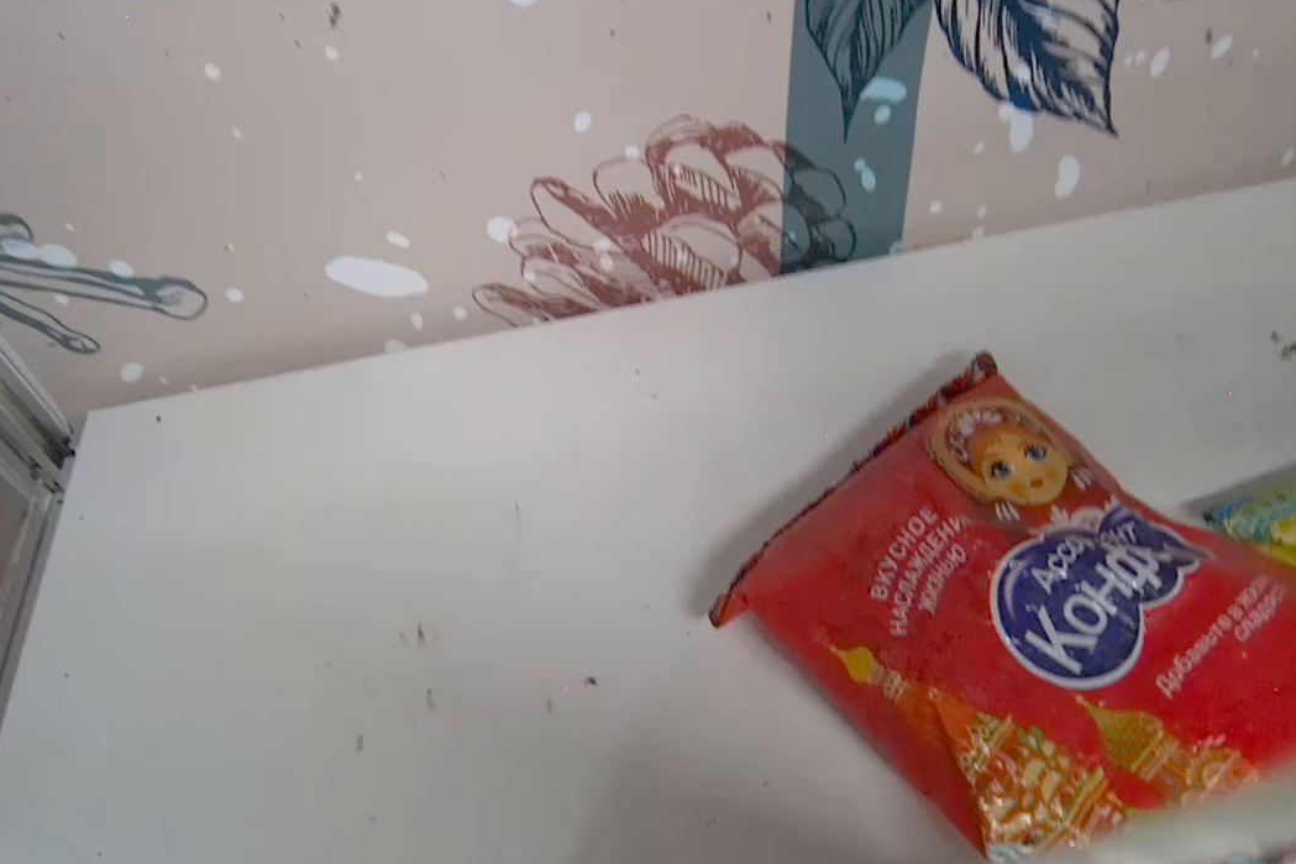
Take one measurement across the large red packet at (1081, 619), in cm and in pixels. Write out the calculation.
True size ≈ 16.4 cm
Opposite edges: (928, 799), (1165, 522)
Size in pixels = sqrt((1165 - 928)^2 + (799 - 522)^2) = 365 px
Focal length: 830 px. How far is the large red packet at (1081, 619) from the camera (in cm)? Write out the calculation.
Distance from the camera = focal length * true size / size in pixels = 830 * 16.4 / 365 = 37.3 cm
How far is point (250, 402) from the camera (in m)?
0.577
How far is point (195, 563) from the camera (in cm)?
50.4
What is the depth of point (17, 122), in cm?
45.8
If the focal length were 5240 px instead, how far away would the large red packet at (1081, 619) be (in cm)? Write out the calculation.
Distance from the camera = focal length * true size / size in pixels = 5240 * 16.4 / 365 = 235.4 cm
